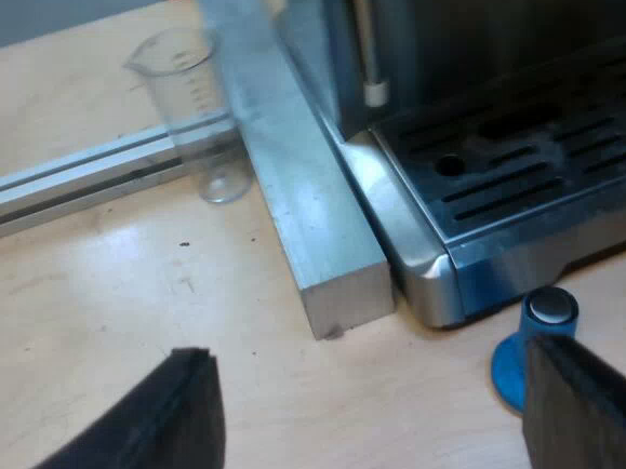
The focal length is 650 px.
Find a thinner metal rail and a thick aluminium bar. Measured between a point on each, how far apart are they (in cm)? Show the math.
Thinner metal rail: pixel (97, 174), depth ≈ 48.1 cm
Thick aluminium bar: pixel (297, 174), depth ≈ 41.3 cm
Difference across the image ≈ 15.1 cm
Depth difference = 48.1 - 41.3 = 6.8 cm
Distance = sqrt(difference across the image^2 + depth difference^2) = sqrt(15.1^2 + 6.8^2) = 16.6 cm
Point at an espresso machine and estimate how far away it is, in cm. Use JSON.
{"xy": [519, 88], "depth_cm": 43.1}
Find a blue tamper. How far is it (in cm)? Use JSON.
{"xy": [508, 371], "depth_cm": 34.6}
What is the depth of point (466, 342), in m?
0.38
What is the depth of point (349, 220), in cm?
38.0
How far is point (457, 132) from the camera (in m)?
0.41
